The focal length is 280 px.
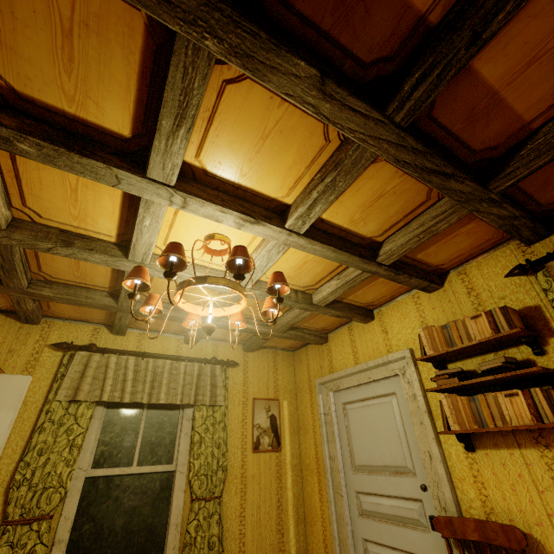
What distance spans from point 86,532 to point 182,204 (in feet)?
10.3

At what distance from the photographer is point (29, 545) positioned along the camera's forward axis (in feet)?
7.25

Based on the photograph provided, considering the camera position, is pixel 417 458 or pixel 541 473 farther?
pixel 417 458

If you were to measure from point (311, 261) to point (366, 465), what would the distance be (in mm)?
2272

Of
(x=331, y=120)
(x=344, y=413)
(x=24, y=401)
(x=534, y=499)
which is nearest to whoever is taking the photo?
(x=331, y=120)

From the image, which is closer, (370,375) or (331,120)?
(331,120)

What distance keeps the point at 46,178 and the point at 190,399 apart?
2589 mm

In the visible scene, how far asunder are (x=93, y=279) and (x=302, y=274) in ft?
6.18

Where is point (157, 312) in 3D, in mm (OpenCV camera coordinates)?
(-860, 260, 2002)

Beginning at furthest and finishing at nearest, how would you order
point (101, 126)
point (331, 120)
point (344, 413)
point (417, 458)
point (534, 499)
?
point (344, 413)
point (417, 458)
point (534, 499)
point (101, 126)
point (331, 120)

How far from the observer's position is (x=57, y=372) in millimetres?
2896

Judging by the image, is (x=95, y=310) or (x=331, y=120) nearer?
(x=331, y=120)

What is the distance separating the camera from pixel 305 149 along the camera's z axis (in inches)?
58.2

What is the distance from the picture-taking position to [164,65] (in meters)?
1.14

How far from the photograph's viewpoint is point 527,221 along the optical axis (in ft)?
6.08

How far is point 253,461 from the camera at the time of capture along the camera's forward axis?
3.44 meters

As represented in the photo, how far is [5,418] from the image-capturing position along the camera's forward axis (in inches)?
77.3

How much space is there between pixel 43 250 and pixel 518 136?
9.79 feet

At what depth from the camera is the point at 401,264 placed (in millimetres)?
2391

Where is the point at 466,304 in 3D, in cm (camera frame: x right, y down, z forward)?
(163, 23, 239)

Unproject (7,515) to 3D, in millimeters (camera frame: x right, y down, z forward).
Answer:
(-2196, 1942, 2256)

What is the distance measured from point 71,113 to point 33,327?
2.70m

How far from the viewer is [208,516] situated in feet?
9.50
